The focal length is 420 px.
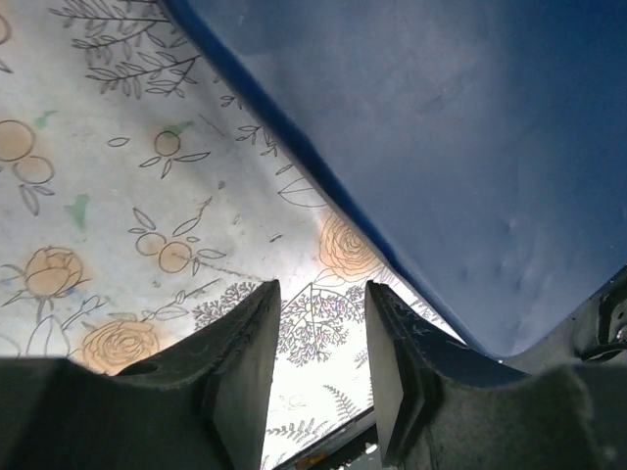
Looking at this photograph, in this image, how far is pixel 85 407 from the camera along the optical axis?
36 millimetres

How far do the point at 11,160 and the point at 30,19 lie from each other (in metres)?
0.040

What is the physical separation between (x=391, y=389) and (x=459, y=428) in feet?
0.128

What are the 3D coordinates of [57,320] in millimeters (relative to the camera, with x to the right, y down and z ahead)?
(-90, 30, 151)

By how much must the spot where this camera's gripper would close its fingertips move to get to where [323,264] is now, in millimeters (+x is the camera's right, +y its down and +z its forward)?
(1, -7, 37)

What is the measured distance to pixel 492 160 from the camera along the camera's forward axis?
11.7cm

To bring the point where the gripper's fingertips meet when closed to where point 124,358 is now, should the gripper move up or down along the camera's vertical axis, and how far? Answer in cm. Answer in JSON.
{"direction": "down", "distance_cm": 2.8}

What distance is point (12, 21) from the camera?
115 mm

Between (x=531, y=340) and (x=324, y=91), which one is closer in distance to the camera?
(x=324, y=91)

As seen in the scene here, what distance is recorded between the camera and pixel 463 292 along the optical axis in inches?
5.18

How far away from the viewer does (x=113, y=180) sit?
5.49 inches

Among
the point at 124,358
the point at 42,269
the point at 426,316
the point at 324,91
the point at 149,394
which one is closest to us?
the point at 149,394

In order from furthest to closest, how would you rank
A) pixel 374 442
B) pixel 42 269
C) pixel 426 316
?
pixel 374 442
pixel 426 316
pixel 42 269

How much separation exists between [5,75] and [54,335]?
8.7 centimetres

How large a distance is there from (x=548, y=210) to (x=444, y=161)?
0.046 metres

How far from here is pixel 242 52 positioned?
3.30 inches

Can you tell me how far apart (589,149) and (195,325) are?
0.156 metres

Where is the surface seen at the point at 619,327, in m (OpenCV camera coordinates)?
(0.232, 0.070, 0.306)

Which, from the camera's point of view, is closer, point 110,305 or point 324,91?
point 324,91

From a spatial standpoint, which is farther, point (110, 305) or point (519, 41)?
point (110, 305)

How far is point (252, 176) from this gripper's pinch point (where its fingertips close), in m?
0.050

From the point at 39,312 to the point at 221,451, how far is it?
113 millimetres

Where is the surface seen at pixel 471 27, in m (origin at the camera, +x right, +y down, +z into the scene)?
(0.038, -0.050, 0.099)

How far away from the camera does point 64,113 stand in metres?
0.127

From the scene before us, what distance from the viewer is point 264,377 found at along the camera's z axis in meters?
0.109

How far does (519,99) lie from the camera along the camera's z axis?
0.112 m

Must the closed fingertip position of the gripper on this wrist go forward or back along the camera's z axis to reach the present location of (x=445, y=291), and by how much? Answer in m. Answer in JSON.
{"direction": "back", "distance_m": 0.021}
